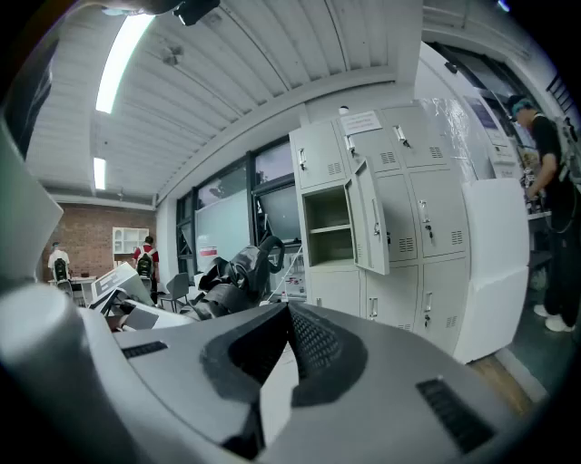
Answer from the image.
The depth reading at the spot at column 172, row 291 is 1.49 metres.
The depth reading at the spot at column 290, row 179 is 1.48 metres.
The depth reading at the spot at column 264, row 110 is 1.39 metres.
